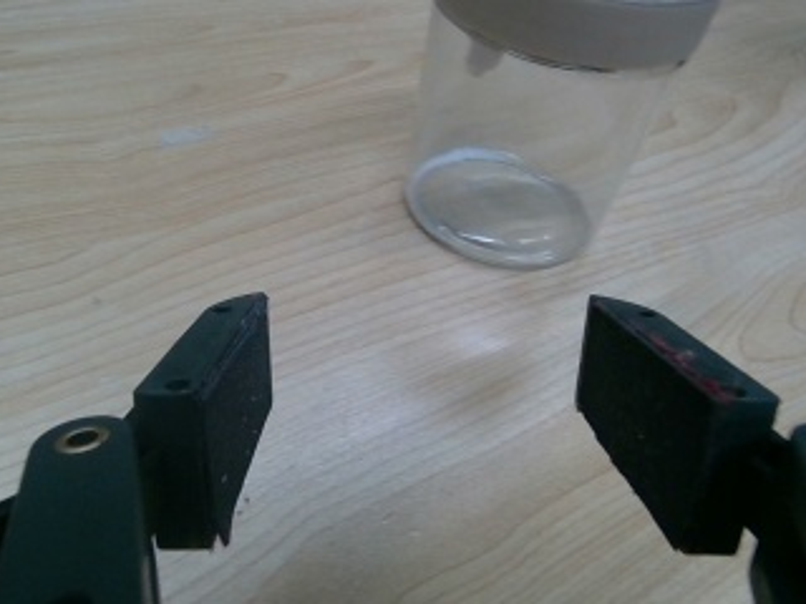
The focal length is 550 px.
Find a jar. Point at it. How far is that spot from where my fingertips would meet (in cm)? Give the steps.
Where the fingertips would meet: pixel (422, 333), depth ≈ 11.2 cm
Jar: pixel (547, 69), depth ≈ 14.7 cm
Forward = object depth - fingertip depth = 14.7 - 11.2 = 3.5 cm
Right of the fingertips ≈ 3.7 cm
Down from the fingertips ≈ -7.0 cm
Total distance = √(forward² + right² + down²) = √(3.5² + 3.7² + (-7.0)²) = 8.7 cm
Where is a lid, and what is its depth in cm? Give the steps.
Pixel: (598, 33)
Edge pixels: (474, 35), (701, 35)
Size in pixels = 701 - 474 = 227 px
Actual size ≈ 6.0 cm
Depth = focal length · actual size / size in pixels = 550 · 6.0 / 227 = 14.5 cm
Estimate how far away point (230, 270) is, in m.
0.183
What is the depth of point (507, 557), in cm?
13.0
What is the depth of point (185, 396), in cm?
6.8
